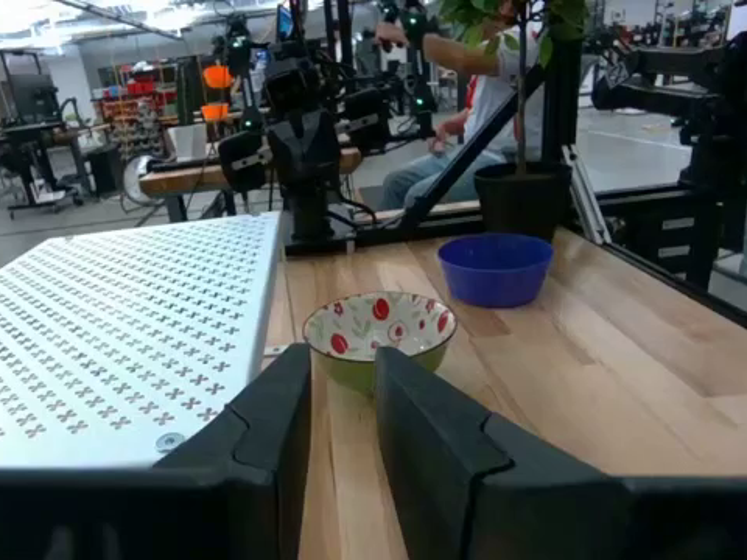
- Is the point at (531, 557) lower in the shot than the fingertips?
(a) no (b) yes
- (b)
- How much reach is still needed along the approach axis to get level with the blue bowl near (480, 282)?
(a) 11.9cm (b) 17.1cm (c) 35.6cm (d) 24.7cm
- (c)
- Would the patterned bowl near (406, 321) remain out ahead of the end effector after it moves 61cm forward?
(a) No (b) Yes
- (a)
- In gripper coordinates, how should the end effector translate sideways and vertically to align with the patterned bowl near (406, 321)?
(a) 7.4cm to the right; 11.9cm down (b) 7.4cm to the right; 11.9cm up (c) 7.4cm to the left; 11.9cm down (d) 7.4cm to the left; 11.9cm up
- (a)
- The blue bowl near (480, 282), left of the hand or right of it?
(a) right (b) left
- (a)
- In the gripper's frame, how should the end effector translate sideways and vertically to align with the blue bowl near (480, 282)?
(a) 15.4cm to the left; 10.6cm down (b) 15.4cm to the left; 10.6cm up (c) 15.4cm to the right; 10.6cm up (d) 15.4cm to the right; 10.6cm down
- (d)
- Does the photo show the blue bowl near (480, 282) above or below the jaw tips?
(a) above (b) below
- (a)
